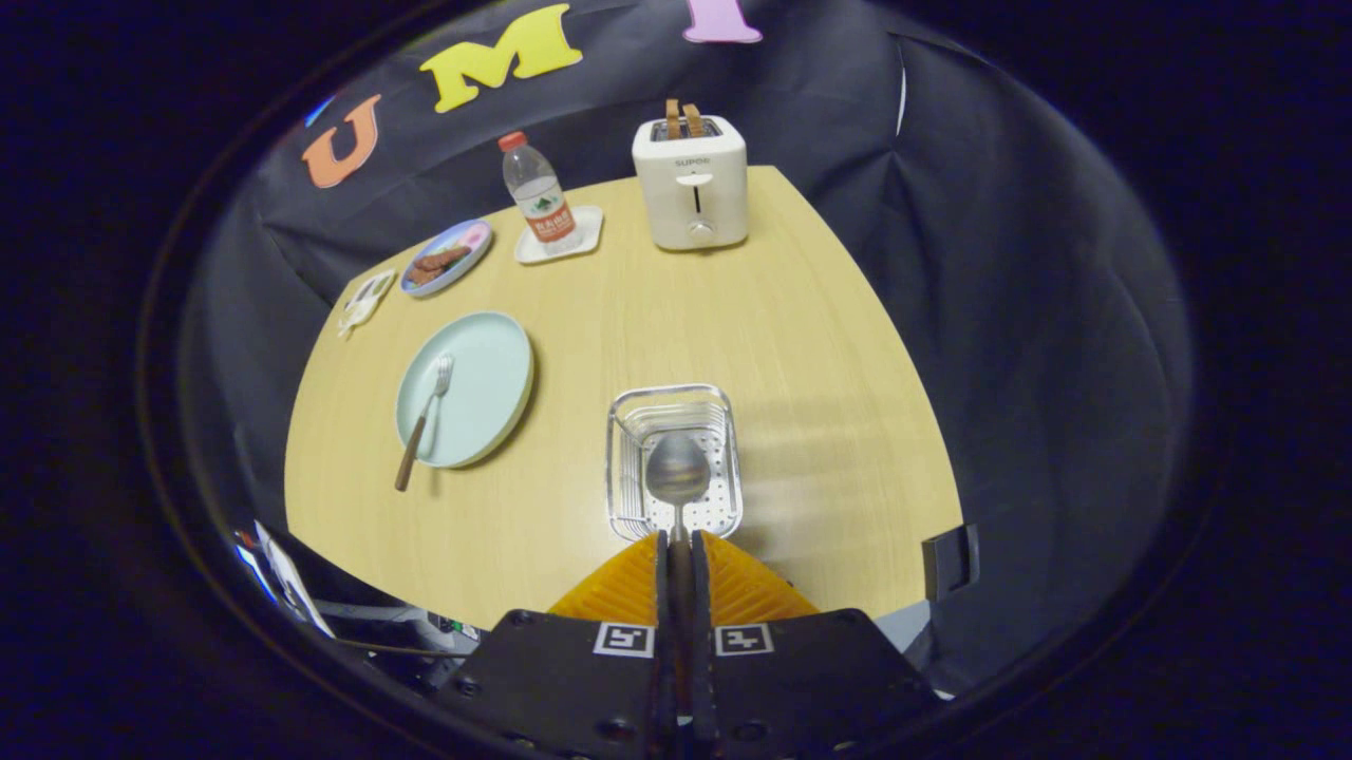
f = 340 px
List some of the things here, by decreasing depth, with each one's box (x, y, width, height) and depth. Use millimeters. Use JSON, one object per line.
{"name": "blue oval plate", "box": [400, 220, 93, 78], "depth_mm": 496}
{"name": "light green plate", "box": [395, 311, 139, 157], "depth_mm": 335}
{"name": "white toaster", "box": [632, 115, 116, 135], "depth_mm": 307}
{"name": "plastic bottle", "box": [499, 131, 83, 123], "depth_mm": 307}

